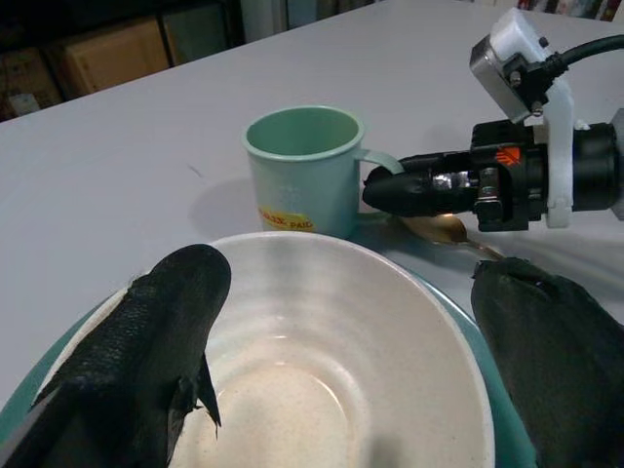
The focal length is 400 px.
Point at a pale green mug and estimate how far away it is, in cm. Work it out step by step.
Location: (306, 189)
Endpoints: (254, 186), (391, 156)
Size in pixels = √((391 − 254)² + (186 − 156)²) = 140 px
Real size ≈ 8.9 cm
Depth = focal length × real size / size in pixels = 400 × 8.9 / 140 = 25.4 cm
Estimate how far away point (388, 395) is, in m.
0.180
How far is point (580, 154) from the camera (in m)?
0.204
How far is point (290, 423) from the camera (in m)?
0.184
